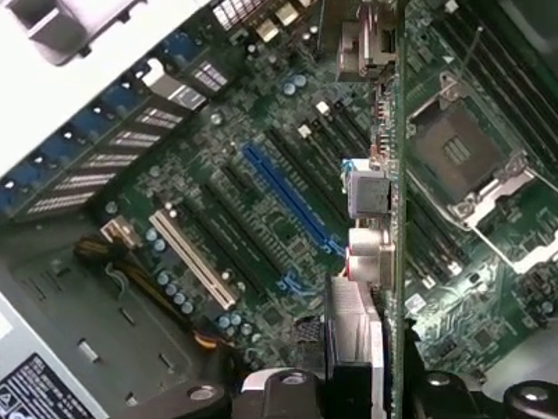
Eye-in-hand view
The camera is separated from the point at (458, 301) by 0.40 m.
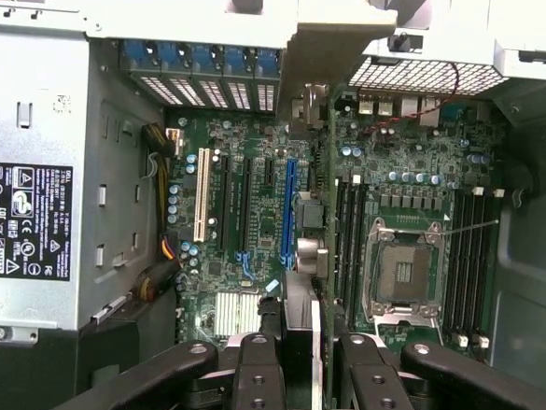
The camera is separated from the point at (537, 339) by 0.30 m.
